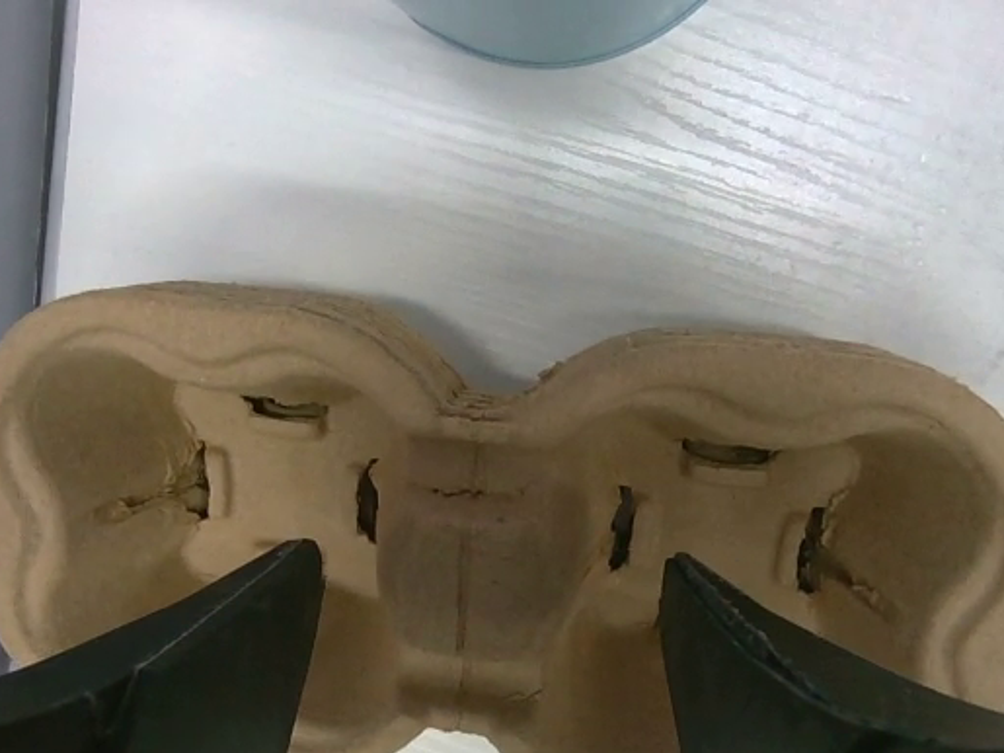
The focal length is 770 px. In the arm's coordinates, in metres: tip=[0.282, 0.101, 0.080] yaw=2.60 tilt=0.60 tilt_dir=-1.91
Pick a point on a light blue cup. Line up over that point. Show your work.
Light blue cup: pixel (548, 34)
Going straight down, the gripper lands at: (488, 561)
Error right in the picture ≈ 0.003 m
Error up in the picture ≈ 0.106 m
Picture right, in the arm's axes = (cos(yaw), sin(yaw)) = (cos(2.60), sin(2.60)) = (-0.857, 0.516)
Picture up, in the arm's axes = (-sin(yaw), cos(yaw)) = (-0.516, -0.857)
Move = error right × picture right + error up × picture up = 0.003 × (-0.857, 0.516) + 0.106 × (-0.516, -0.857) = (-0.057, -0.089) m
Goal = tip + move = (0.282, 0.101) + (-0.057, -0.089) = (0.225, 0.012) m
Length of the move = √((-0.057)² + (-0.089)²) = 0.106 m
Lined up before moving (within 0.02 m)? 0.106 ≥ 0.02, so no
